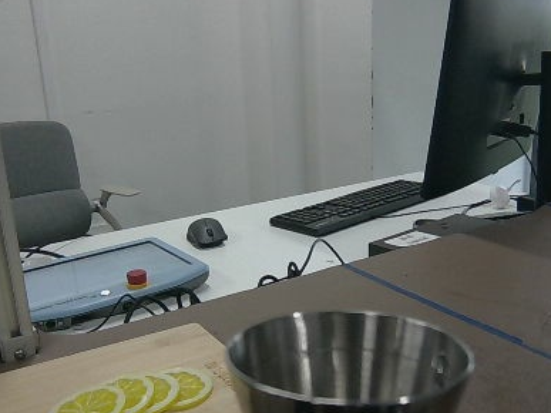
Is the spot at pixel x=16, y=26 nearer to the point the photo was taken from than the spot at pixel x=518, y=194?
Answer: Nope.
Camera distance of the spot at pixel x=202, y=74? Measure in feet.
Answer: ~9.1 feet.
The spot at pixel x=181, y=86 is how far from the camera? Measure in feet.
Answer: ~8.9 feet.
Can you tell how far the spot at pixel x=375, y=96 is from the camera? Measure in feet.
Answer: ~7.8 feet.
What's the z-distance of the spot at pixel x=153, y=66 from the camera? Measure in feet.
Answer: ~8.7 feet.
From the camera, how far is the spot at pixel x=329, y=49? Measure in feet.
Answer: ~8.2 feet.
